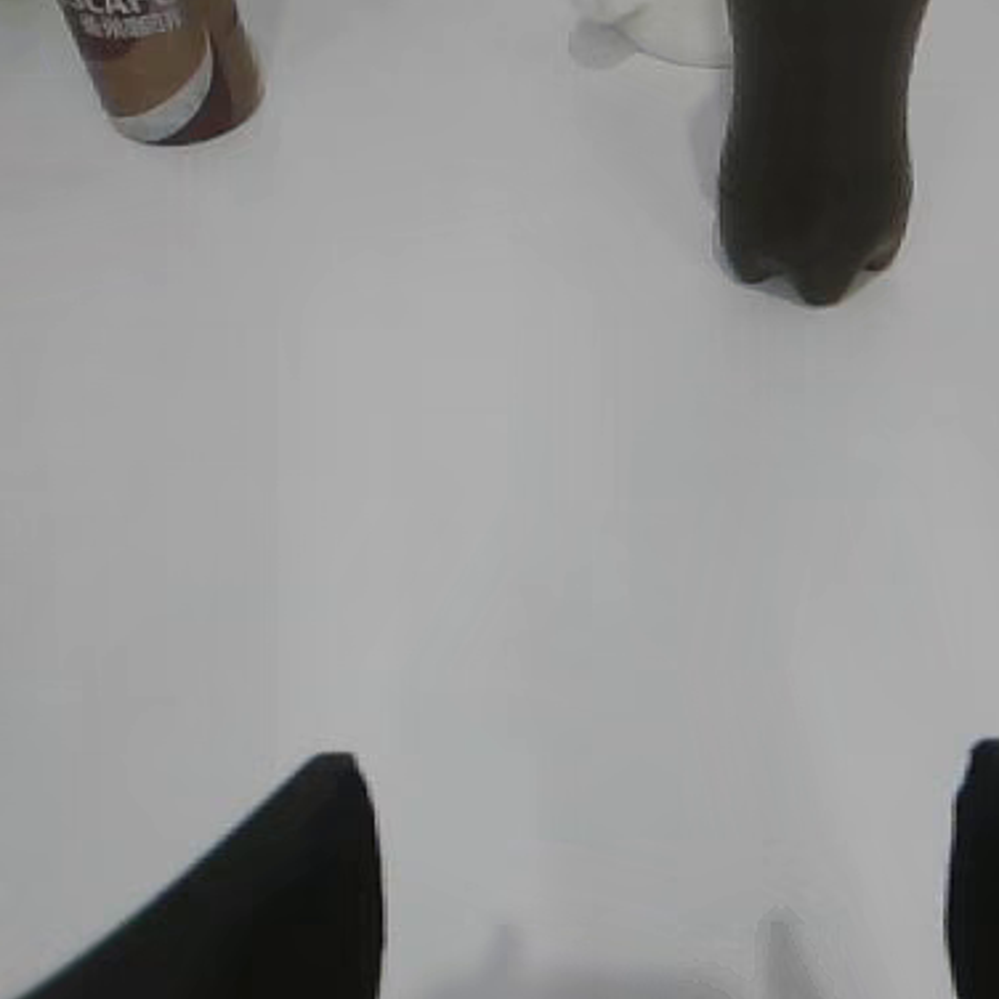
alignment offset from the tool axis to the dark bottle at [814, 147] ... Right: 4.5 centimetres; up: 3.2 centimetres
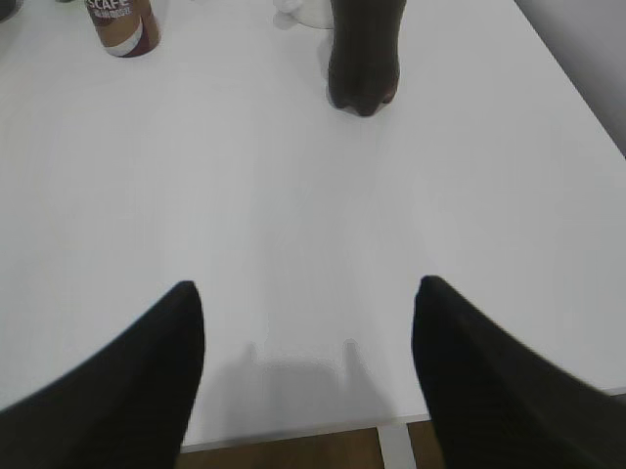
alignment offset from the tool axis to the dark soda bottle at [364, 59] ... Right: 4.6 centimetres; up: 3.2 centimetres
